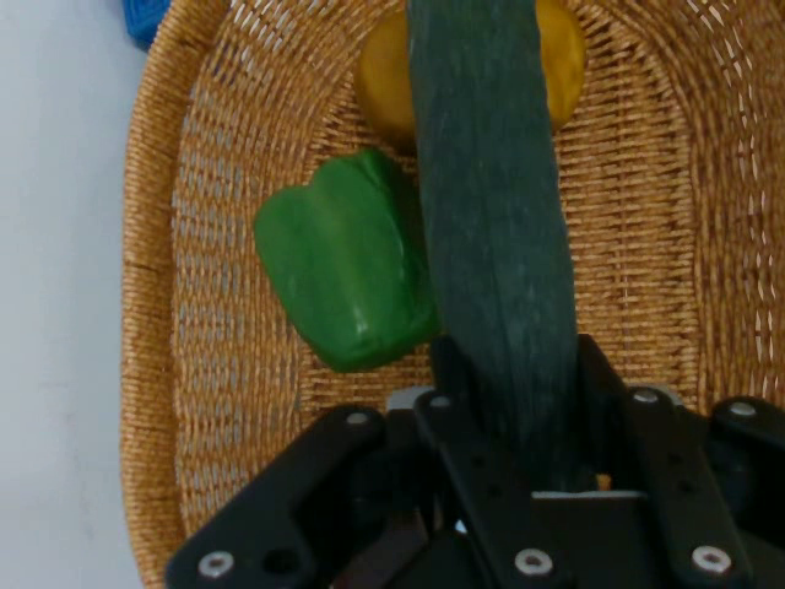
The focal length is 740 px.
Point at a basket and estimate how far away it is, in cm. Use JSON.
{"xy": [147, 308], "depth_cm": 31.4}
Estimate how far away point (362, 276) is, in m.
0.273
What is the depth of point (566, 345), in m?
0.173
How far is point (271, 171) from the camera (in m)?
0.345
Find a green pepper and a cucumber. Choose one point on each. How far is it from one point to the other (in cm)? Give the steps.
Green pepper: pixel (345, 260), depth ~ 27.5 cm
Cucumber: pixel (490, 222), depth ~ 17.5 cm
Gap across the image ~ 4.1 cm
Depth gap = 27.5 - 17.5 = 10.0 cm
Distance = sqrt(gap across the image**2 + depth gap**2) = sqrt(4.1**2 + 10.0**2) = 10.8 cm
